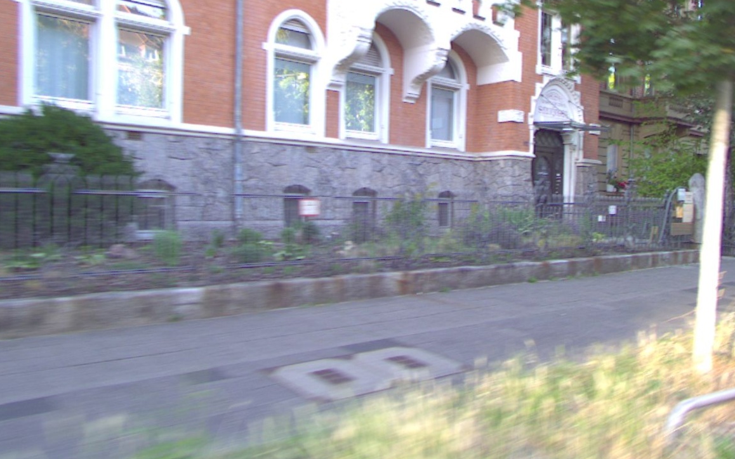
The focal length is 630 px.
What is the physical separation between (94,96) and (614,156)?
1833 centimetres

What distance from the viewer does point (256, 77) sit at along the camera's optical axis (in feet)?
44.2

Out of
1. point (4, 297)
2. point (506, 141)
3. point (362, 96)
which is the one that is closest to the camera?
point (4, 297)

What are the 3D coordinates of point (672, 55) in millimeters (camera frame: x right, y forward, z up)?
(2097, 4304, 1151)

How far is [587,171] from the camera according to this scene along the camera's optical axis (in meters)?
19.5

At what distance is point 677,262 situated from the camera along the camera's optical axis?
13267mm

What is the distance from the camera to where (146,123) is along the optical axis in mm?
11898

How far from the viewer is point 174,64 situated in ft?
40.5

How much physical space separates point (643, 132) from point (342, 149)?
46.5 feet

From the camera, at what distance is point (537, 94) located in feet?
58.0

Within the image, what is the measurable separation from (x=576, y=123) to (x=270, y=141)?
9284 millimetres

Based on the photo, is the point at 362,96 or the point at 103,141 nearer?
the point at 103,141

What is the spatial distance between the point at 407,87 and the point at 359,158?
231 cm

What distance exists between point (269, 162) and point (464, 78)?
684cm

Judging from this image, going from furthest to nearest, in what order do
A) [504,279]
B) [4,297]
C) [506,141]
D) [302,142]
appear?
[506,141]
[302,142]
[504,279]
[4,297]

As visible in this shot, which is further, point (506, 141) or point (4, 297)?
point (506, 141)

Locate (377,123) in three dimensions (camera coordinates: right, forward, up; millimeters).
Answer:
(253, 15964, 2594)

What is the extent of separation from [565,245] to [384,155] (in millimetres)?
5202

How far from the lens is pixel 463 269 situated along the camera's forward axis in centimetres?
907

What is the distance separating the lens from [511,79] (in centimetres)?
1716

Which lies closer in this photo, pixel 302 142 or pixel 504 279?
pixel 504 279

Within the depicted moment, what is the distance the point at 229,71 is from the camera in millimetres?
13074

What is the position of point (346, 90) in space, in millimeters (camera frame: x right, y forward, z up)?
(-517, 15253, 3274)
